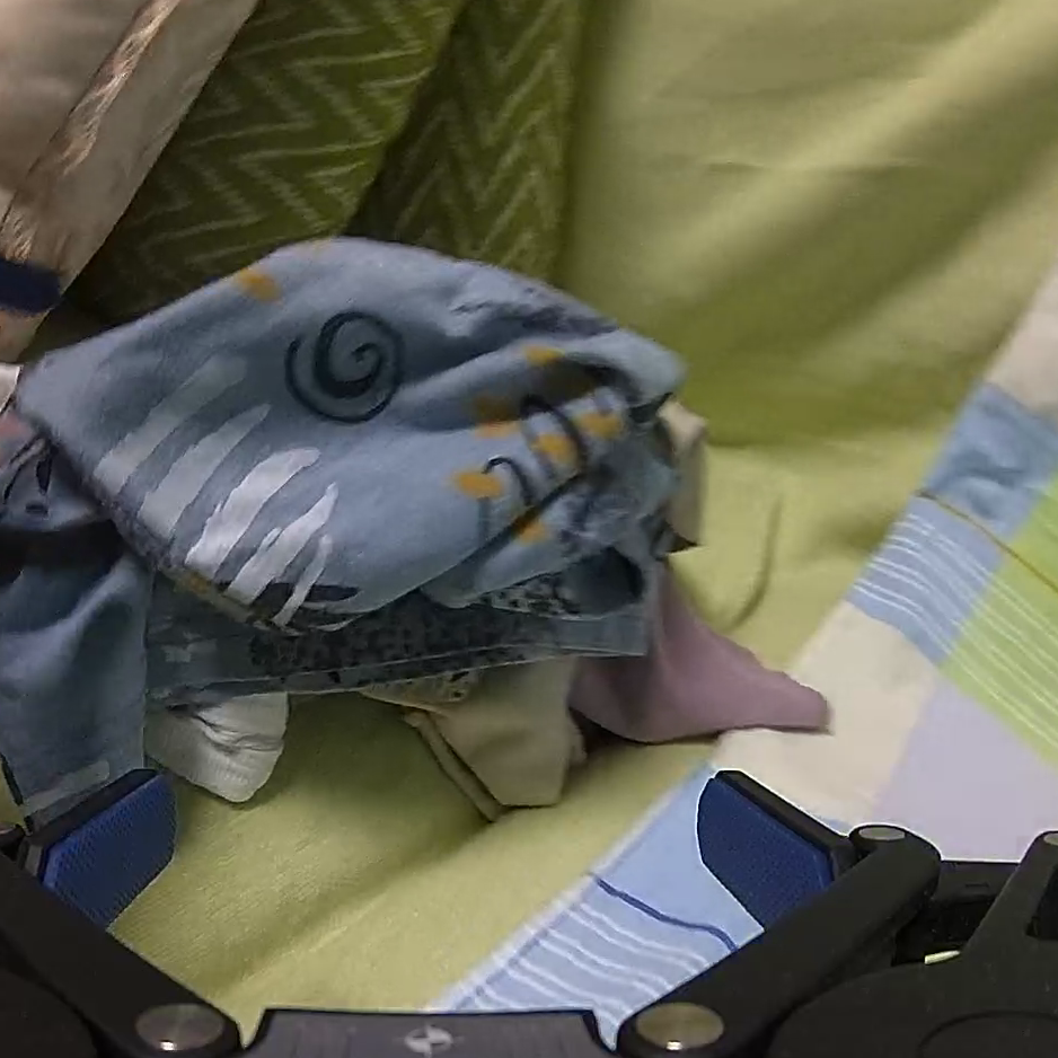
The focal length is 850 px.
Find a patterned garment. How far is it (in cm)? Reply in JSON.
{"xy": [354, 464], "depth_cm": 20.8}
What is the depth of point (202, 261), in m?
0.41
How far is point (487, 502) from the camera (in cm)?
20.2
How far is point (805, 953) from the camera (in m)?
0.07
